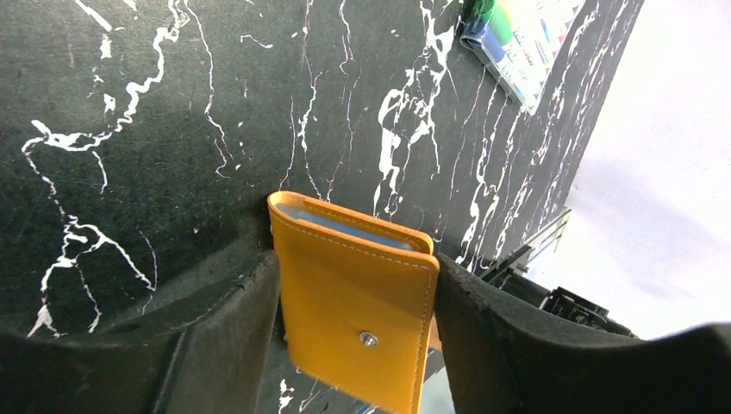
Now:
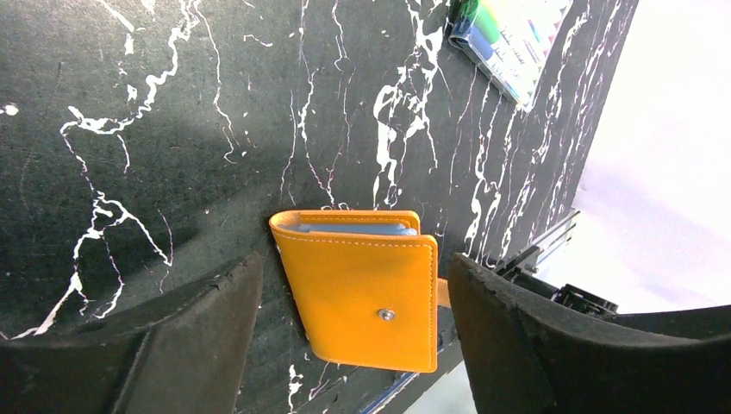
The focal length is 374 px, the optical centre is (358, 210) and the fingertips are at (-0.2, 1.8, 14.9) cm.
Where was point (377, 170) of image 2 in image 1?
[379, 178]
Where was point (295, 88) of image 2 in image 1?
[296, 94]
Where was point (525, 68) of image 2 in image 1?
[533, 70]
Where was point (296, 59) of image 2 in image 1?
[299, 62]
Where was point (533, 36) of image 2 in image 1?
[544, 36]
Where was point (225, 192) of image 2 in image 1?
[216, 209]
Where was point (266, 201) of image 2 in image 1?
[261, 216]
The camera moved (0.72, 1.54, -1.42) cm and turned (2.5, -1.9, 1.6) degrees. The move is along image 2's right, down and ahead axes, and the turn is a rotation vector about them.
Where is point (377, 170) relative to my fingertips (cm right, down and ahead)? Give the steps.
Match in image 1: (379, 178)
Lens distortion: small
Without the rotation = (379, 178) rotated by (-2.5, 1.9, -1.6) degrees = (391, 194)
Disparity in y = 194 − 170 = 24 px
Pixels from centre = 194 − 210 = -16 px
Depth = (focal length × move down − pixels from centre × move ahead) / disparity = (374 × 1.54 − (-16) × (-1.42)) / 24 = (575.96 − 22.72) / 24 = 553.24 / 24 = 23.1 cm
Right of the camera = (x − centre x) × depth / focal length = (377 − 358) × 23.1 / 374 = 1.2 cm
Down from the camera = (y − centre y) × depth / focal length = (170 − 210) × 23.1 / 374 = -2.5 cm
Offset = (right, down, depth) − fingertips = (1.2, -2.5, 23.1) − (-0.2, 1.8, 14.9) = (1.4, -4.3, 8.2) cm
Between the fingers? no
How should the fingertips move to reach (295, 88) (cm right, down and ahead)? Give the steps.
Match in image 1: (296, 94)
Lens distortion: small
Without the rotation = (296, 94) rotated by (-2.5, 1.9, -1.6) degrees = (306, 114)
Disparity in y = 114 − 88 = 26 px
Pixels from centre = 114 − 210 = -96 px
Depth = (focal length × move down − pixels from centre × move ahead) / disparity = (374 × 1.54 − (-96) × (-1.42)) / 26 = (575.96 − 136.32) / 26 = 439.64 / 26 = 16.9 cm
Right of the camera = (x − centre x) × depth / focal length = (295 − 358) × 16.9 / 374 = -2.8 cm
Down from the camera = (y − centre y) × depth / focal length = (88 − 210) × 16.9 / 374 = -5.5 cm
Offset = (right, down, depth) − fingertips = (-2.8, -5.5, 16.9) − (-0.2, 1.8, 14.9) = (-2.6, -7.3, 2.0) cm
Between the fingers? no
